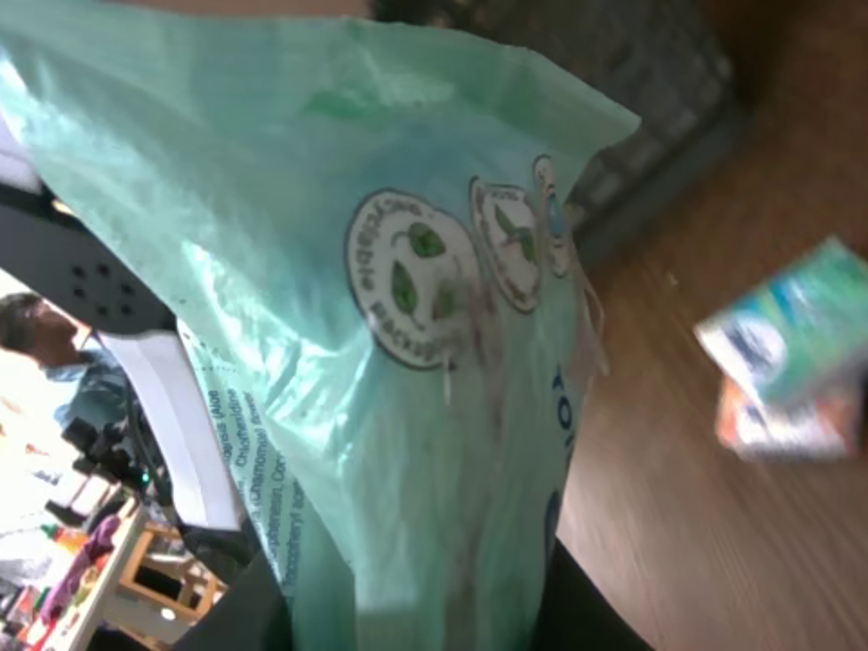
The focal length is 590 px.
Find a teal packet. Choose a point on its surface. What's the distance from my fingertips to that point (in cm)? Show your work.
Where the fingertips would meet: pixel (404, 539), depth ≈ 9.5 cm
Teal packet: pixel (830, 322), depth ≈ 25.1 cm
Ahead = object depth − fingertip depth = 25.1 − 9.5 = 15.6 cm
Right of the fingertips ≈ 18.3 cm
Down from the fingertips ≈ -3.5 cm
Distance = √(ahead² + right² + down²) = √(15.6² + 18.3² + (-3.5)²) = 24.3 cm
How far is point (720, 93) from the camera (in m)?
0.431
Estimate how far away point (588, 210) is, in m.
0.486
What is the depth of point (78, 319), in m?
0.309
